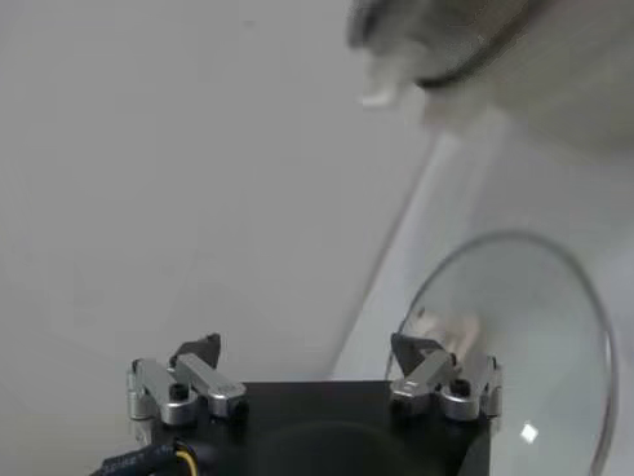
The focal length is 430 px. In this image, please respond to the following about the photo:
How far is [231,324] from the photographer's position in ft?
2.23

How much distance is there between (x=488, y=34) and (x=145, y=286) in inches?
22.16

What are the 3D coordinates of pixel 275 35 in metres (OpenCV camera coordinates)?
(-0.059, -0.283, 0.594)

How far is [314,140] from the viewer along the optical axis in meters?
0.64

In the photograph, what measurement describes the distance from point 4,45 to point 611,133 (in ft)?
2.29

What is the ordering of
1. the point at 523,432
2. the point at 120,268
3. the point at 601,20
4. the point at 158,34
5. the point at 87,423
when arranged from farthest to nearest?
the point at 87,423 > the point at 120,268 > the point at 158,34 > the point at 523,432 > the point at 601,20

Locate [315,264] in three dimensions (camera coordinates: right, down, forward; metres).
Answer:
(-0.004, 0.042, 0.681)

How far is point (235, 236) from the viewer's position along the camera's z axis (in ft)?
2.13

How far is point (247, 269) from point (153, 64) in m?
0.33

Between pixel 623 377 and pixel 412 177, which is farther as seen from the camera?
pixel 412 177

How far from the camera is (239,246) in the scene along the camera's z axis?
25.71 inches

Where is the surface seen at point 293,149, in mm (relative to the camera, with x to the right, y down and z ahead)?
(-36, -132, 634)

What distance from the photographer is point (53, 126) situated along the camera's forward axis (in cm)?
56.8

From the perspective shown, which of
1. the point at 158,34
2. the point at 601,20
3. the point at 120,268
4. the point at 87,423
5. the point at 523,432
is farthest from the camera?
the point at 87,423

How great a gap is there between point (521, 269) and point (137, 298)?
53.1 centimetres

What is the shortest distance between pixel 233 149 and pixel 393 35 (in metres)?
0.36

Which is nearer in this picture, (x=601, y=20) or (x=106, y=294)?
(x=601, y=20)

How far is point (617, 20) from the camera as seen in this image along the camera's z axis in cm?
25.4

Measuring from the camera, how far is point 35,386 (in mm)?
645

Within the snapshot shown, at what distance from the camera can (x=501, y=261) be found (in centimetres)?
42.8

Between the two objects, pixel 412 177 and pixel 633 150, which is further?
pixel 412 177

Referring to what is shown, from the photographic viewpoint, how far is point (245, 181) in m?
0.63

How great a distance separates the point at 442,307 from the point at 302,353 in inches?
11.88
